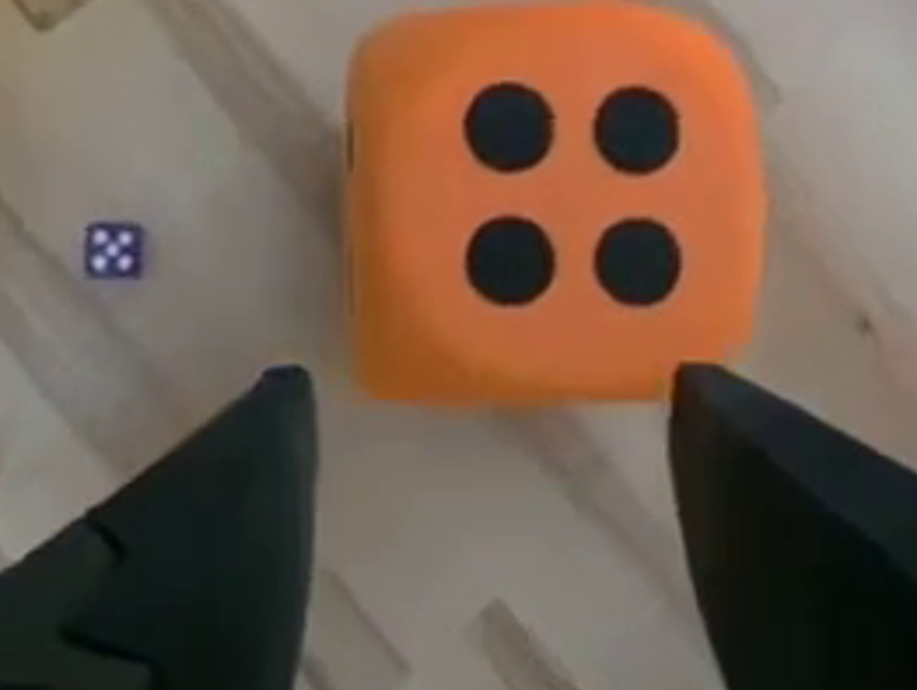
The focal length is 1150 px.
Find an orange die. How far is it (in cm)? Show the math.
Position in the image: (551, 124)
Opposite edges: (348, 201), (764, 201)
Span in pixels = 764 - 348 = 416 px
Actual span ~ 8.2 cm
Depth = focal length * actual span / span in pixels = 1150 * 8.2 / 416 = 22.7 cm
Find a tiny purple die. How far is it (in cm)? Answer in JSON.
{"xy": [110, 239], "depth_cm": 28.1}
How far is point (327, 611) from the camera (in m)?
0.29
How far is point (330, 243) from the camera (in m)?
0.30
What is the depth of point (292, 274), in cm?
29.4
